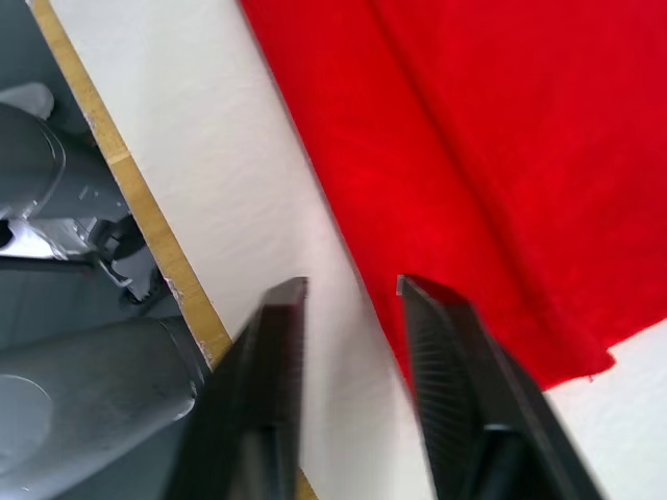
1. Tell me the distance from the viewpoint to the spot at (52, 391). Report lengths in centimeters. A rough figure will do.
23
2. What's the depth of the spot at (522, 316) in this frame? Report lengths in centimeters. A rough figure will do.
11
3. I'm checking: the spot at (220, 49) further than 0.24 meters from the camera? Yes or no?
No
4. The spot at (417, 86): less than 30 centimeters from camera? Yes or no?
Yes
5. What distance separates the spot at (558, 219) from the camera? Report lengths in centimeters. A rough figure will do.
12
